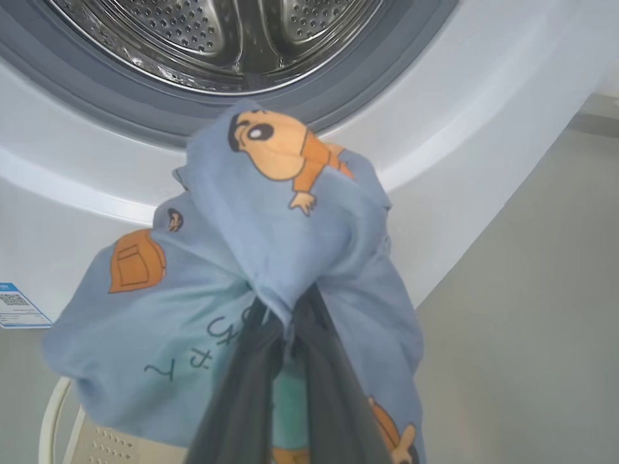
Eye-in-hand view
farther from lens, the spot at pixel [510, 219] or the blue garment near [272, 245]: The spot at pixel [510, 219].
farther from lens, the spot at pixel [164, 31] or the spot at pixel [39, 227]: The spot at pixel [164, 31].
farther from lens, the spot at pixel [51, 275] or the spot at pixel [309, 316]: The spot at pixel [51, 275].
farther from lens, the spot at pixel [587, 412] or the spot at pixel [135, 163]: The spot at pixel [587, 412].
